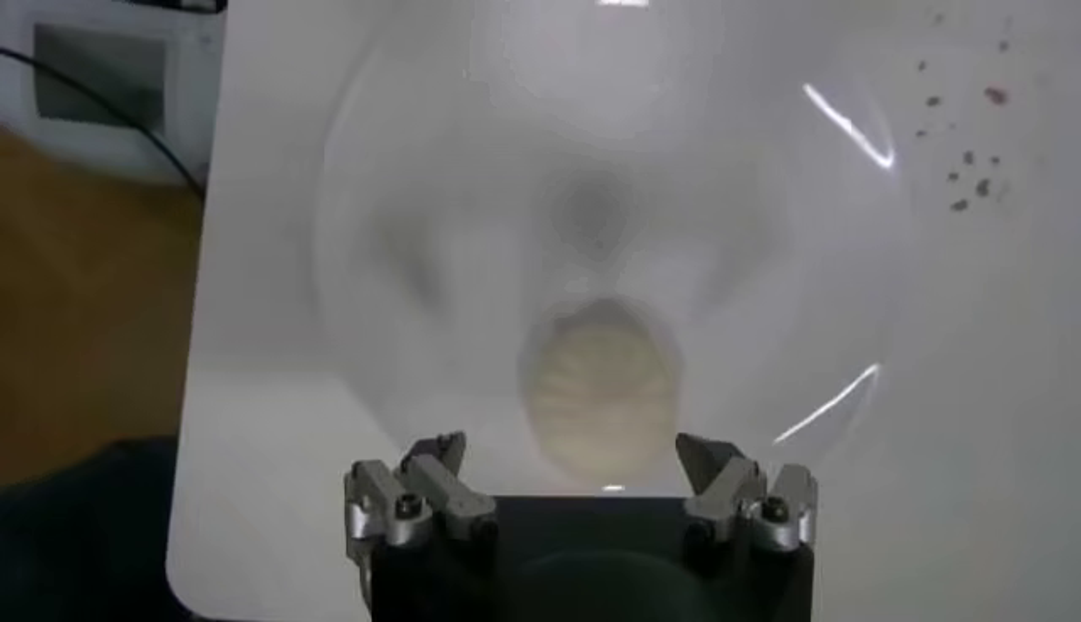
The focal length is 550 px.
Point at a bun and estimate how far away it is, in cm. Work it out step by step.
Location: (597, 389)
Edge pixels: (540, 448), (660, 343)
Size in pixels = √((660 − 540)² + (448 − 343)²) = 159 px
True size ≈ 9.0 cm
Distance = focal length × true size ÷ size in pixels = 550 × 9.0 ÷ 159 = 31.1 cm
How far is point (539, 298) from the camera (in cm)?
30.8
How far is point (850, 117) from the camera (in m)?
0.317
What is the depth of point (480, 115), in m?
0.298
